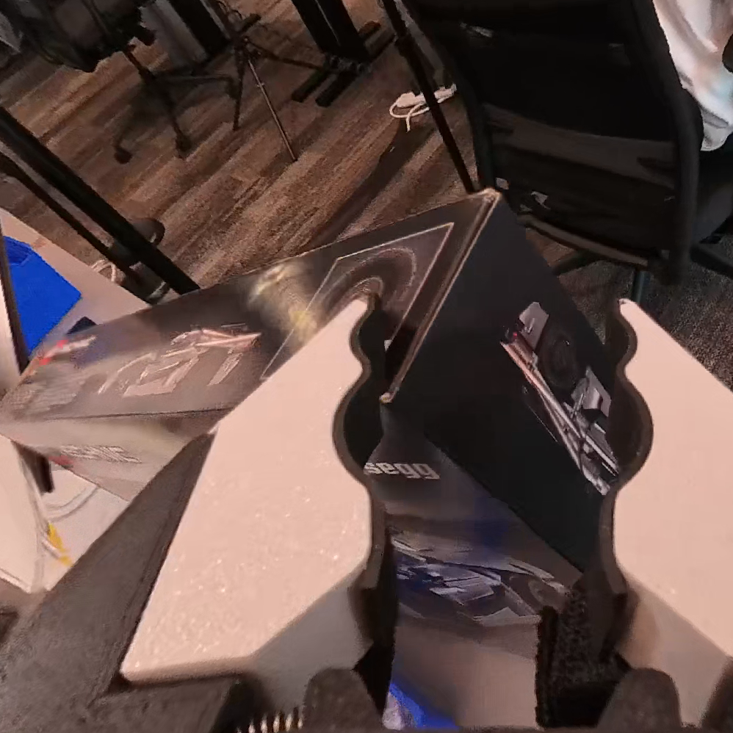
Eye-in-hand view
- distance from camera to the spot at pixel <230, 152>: 283.2 cm
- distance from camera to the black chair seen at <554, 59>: 78.0 cm
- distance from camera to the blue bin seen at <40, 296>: 97.8 cm
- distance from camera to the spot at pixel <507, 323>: 15.2 cm
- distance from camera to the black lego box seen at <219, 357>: 21.1 cm
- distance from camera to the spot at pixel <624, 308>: 11.7 cm
